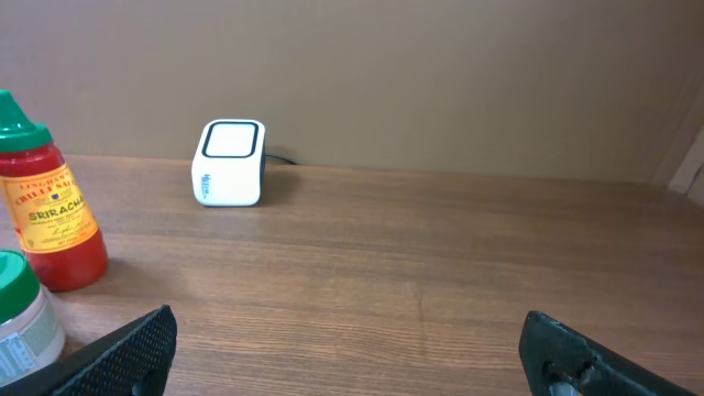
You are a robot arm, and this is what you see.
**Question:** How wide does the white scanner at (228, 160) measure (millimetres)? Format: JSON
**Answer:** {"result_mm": 94}

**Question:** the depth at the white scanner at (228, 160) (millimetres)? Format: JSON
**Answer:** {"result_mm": 480}

